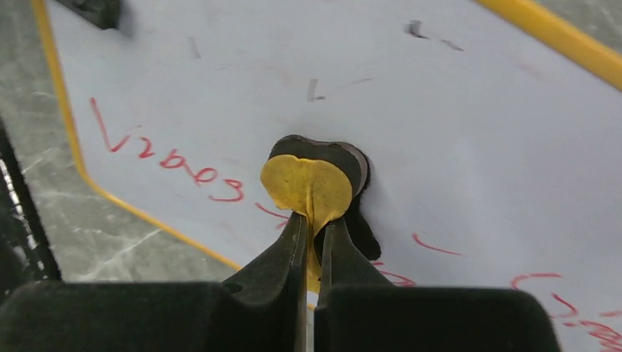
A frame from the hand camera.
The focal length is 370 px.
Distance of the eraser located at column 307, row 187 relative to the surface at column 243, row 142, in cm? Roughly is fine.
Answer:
The distance separating the surface at column 243, row 142 and the eraser located at column 307, row 187 is roughly 4 cm.
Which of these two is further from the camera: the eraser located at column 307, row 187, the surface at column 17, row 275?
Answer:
When the eraser located at column 307, row 187 and the surface at column 17, row 275 are compared by camera distance, the farther is the surface at column 17, row 275.
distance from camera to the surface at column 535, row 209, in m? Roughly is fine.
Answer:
The range from the camera to the surface at column 535, row 209 is 0.13 m.
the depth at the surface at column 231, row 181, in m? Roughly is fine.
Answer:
Along the camera's viewing axis, the surface at column 231, row 181 is 0.17 m out.
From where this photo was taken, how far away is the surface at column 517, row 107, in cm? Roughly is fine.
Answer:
The camera sees the surface at column 517, row 107 at a depth of 11 cm.
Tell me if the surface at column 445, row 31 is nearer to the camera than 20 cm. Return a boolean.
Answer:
true
